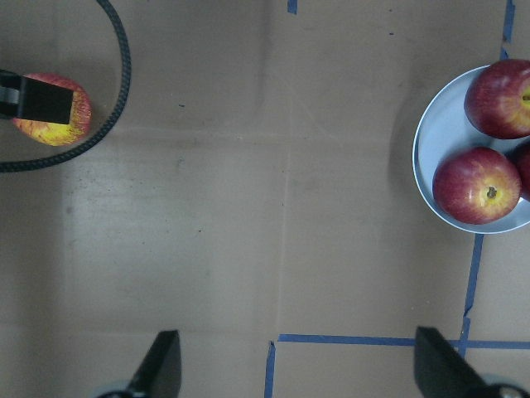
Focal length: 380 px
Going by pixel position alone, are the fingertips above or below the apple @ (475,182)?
below
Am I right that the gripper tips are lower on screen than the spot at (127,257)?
yes
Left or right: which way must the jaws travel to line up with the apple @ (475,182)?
right
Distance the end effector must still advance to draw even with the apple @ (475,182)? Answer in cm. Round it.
21
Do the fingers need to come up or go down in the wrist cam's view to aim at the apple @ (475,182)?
up
